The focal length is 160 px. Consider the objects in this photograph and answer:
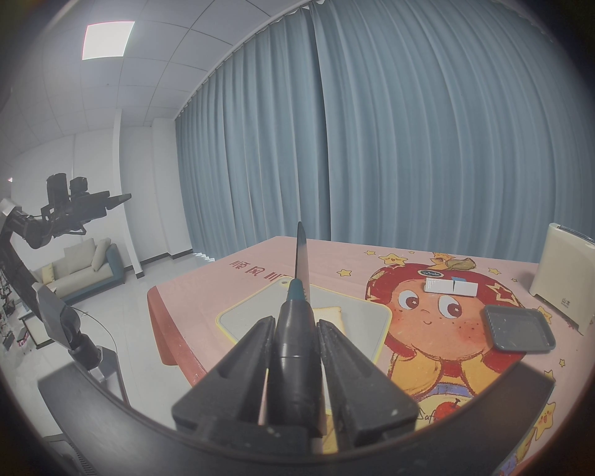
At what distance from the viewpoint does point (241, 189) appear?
1635mm

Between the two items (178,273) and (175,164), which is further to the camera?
(175,164)

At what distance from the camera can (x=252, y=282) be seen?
0.381m

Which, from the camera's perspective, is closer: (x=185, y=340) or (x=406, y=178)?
(x=185, y=340)

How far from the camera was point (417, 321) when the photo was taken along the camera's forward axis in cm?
20.5

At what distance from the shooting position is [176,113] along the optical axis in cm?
207.4

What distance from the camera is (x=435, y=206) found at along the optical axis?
2.420 ft

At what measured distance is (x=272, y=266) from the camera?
461mm

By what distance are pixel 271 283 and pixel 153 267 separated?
135.15 inches

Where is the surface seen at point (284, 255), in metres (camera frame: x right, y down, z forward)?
(-0.046, 0.057, 0.541)

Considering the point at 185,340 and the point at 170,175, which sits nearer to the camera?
the point at 185,340

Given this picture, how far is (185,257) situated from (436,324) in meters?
3.717

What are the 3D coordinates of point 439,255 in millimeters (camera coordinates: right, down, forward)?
(443, 54, 403)

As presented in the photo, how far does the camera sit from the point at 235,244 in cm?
197.5

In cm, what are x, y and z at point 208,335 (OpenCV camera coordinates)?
(-14.5, 15.7, 21.9)

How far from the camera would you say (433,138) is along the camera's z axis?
2.079 ft

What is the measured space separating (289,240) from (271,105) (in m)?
1.204

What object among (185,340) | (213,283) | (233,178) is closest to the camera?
(185,340)

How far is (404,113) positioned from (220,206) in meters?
2.068

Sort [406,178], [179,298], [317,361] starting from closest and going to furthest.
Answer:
[317,361], [179,298], [406,178]

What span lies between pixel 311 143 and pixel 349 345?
3.965 feet

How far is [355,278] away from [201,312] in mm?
341

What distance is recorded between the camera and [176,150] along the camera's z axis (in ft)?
8.044
